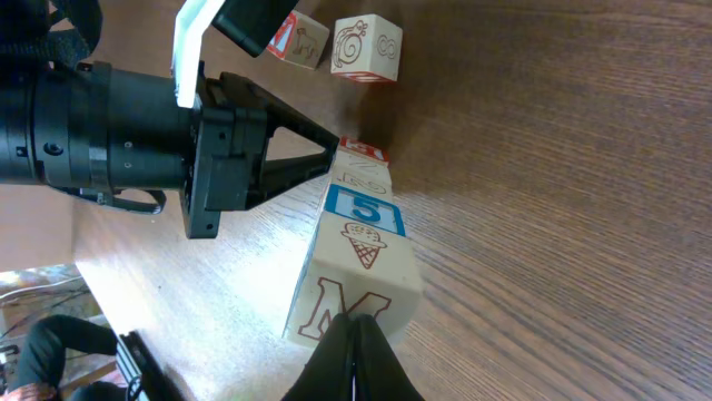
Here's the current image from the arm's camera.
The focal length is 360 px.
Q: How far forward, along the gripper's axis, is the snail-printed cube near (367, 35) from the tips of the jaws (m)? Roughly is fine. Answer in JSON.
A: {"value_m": 0.15}
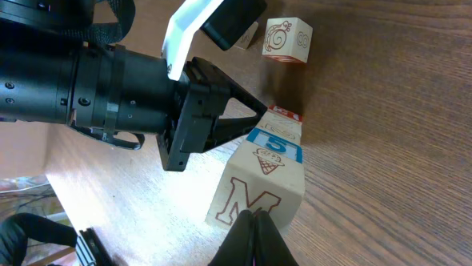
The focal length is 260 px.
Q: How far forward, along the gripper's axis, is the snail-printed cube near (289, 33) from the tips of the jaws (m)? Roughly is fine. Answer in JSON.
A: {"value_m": 0.15}
